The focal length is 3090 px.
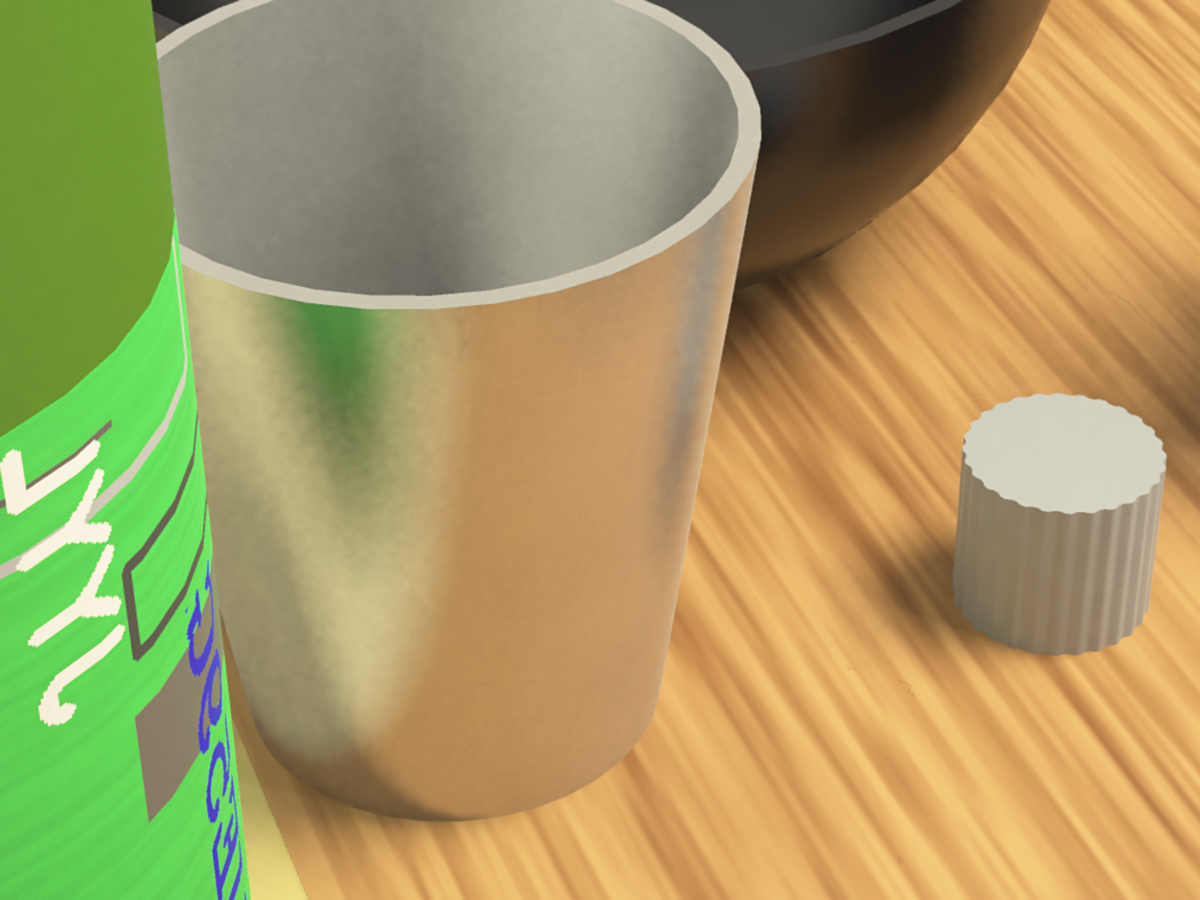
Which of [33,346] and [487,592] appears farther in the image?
[487,592]

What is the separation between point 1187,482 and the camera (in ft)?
1.690

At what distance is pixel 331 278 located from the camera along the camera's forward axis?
1.542 ft

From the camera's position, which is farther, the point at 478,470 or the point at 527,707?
the point at 527,707

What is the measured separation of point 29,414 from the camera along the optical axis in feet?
0.881

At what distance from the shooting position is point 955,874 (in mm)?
441

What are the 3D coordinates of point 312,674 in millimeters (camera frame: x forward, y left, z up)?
(436, 41, -32)

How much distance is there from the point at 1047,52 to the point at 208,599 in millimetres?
359

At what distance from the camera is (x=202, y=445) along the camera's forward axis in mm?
417

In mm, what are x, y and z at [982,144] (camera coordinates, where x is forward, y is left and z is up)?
(604, -75, 60)

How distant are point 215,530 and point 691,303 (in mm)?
77

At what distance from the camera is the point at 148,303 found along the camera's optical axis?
0.927ft

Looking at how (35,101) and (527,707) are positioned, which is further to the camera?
(527,707)

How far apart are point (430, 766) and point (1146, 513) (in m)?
0.116

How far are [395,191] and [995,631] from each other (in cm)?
11.5

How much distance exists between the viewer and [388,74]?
1.504 feet

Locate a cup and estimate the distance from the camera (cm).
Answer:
(458, 436), 39.7 cm

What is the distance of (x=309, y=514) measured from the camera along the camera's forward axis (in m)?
0.411
